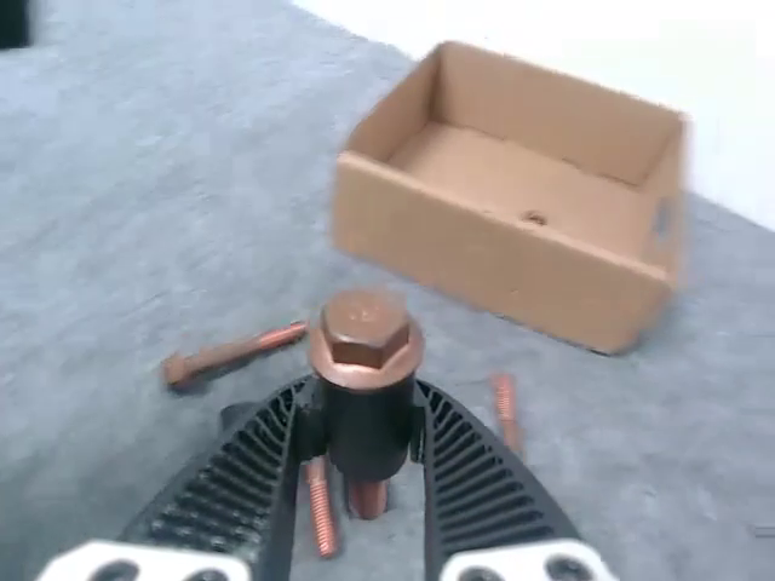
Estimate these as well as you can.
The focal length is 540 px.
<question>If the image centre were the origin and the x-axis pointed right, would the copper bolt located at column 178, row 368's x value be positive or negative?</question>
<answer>negative</answer>
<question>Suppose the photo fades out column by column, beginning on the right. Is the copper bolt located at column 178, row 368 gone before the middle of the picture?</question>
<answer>no</answer>
